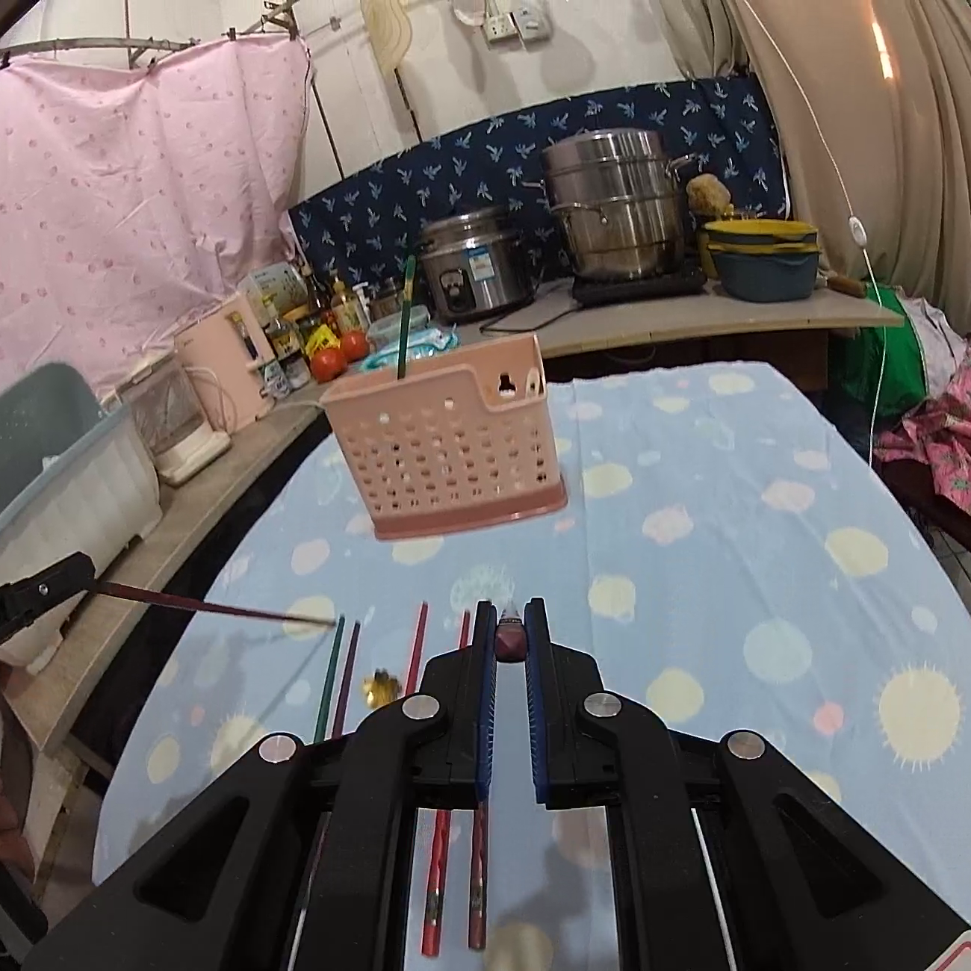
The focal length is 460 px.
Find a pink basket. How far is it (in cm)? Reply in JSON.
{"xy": [453, 447], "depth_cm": 37.8}
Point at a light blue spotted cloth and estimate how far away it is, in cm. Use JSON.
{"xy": [739, 574], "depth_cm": 29.5}
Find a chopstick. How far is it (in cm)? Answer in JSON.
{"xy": [435, 884], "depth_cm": 17.6}
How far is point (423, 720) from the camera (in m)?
0.073
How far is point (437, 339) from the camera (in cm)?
86.7
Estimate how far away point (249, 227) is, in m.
1.002
